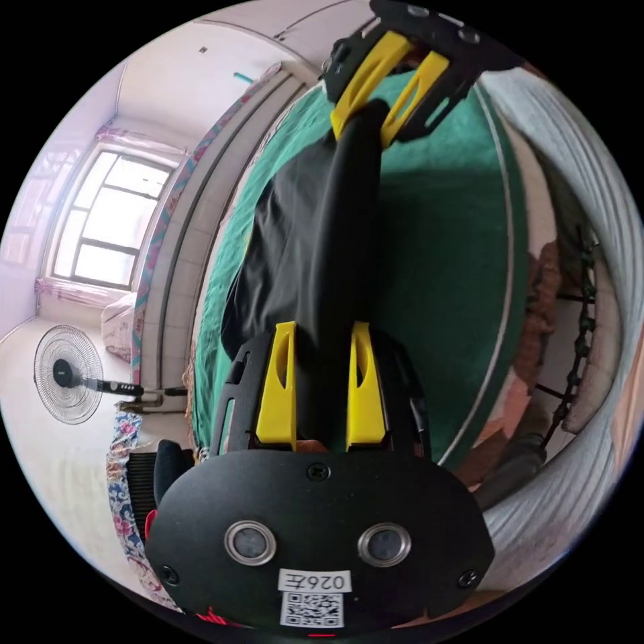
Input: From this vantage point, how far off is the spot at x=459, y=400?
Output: approx. 14.5cm
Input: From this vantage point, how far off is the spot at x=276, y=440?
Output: approx. 6.2cm
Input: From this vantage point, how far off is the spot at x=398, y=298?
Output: approx. 19.6cm
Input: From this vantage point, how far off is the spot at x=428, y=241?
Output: approx. 17.6cm
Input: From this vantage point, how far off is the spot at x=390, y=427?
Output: approx. 6.5cm
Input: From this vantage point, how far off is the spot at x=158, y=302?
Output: approx. 106.6cm
